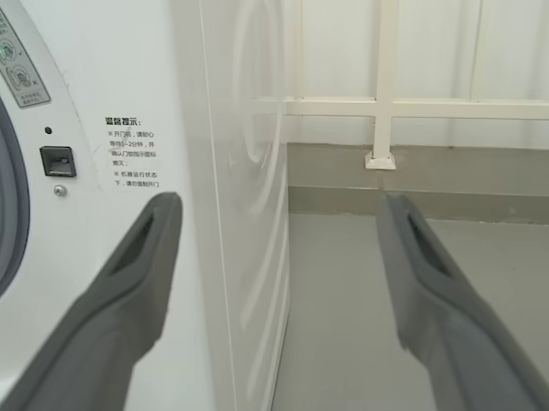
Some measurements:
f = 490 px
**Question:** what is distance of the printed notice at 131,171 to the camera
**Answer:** ~30.9 centimetres

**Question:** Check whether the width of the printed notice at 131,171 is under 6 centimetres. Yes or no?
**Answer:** yes

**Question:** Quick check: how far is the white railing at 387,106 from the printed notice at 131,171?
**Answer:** ~102.2 centimetres

